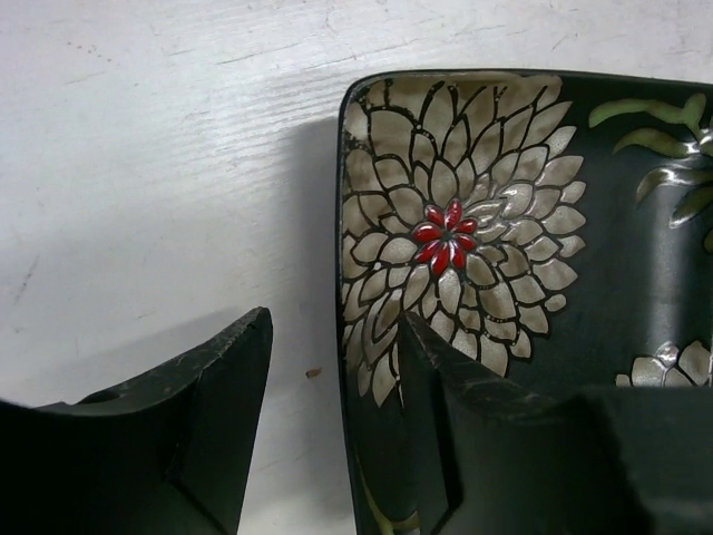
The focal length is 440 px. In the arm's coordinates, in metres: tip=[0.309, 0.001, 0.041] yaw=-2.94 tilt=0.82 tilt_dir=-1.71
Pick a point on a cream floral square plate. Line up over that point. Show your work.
Cream floral square plate: pixel (524, 208)
Going straight down, the gripper lands at: (310, 303)
Offset right in the picture ≈ 0.092 m
Offset up in the picture ≈ 0.038 m
Picture right, in the arm's axes = (cos(yaw), sin(yaw)) = (cos(-2.94), sin(-2.94)) = (-0.980, -0.200)
Picture up, in the arm's axes = (-sin(yaw), cos(yaw)) = (0.200, -0.980)
Move = offset right * picture right + offset up * picture up = 0.092 * (-0.980, -0.200) + 0.038 * (0.200, -0.980) = (-0.083, -0.056) m
Target = tip + move = (0.309, 0.001) + (-0.083, -0.056) = (0.226, -0.055) m
Length of the move = sqrt((-0.083)^2 + (-0.056)^2) = 0.100 m
Already lined up (within 0.02 m)? 0.100 >= 0.02, so no
